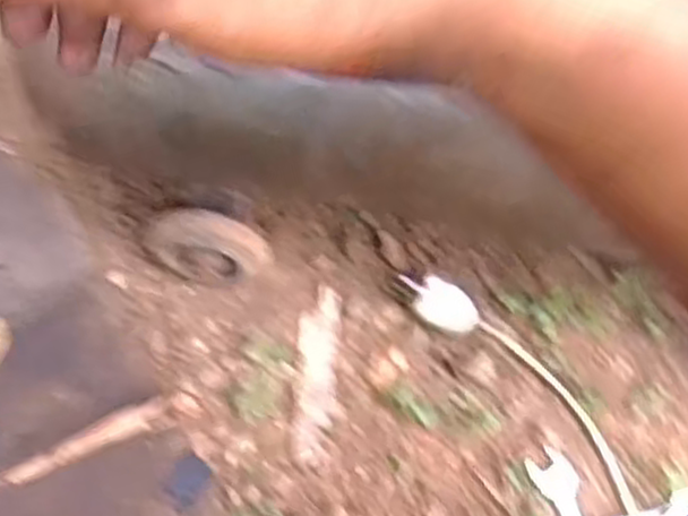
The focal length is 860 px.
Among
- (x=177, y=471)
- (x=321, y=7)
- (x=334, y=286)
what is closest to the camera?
(x=321, y=7)

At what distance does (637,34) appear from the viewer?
18.6cm

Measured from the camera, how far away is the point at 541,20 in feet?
0.609

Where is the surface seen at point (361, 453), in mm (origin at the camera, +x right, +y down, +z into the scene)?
(13, 151, 666)

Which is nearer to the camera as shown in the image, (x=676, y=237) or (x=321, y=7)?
(x=321, y=7)

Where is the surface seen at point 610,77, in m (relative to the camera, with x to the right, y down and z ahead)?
(0.054, -0.037, 0.192)

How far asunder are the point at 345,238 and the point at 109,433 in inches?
9.67

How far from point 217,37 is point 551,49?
0.069 m

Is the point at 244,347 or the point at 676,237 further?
the point at 244,347

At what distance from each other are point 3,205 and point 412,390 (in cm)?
36.2

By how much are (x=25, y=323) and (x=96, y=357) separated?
6.3 centimetres

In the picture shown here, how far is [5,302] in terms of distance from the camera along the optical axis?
0.650 m

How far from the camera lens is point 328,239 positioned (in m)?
0.709

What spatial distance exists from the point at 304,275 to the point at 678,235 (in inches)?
19.41

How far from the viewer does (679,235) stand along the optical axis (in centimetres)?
21.6

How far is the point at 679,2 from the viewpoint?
184 millimetres

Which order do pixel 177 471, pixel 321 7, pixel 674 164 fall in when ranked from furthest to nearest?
pixel 177 471
pixel 674 164
pixel 321 7

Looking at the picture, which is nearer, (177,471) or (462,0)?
(462,0)

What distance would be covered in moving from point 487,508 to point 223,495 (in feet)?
0.653

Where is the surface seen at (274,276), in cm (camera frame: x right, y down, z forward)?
(-5.7, 1.5, 69.7)

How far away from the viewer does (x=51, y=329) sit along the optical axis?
651 millimetres

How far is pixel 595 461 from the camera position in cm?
68.6

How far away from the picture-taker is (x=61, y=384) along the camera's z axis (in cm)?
63.8
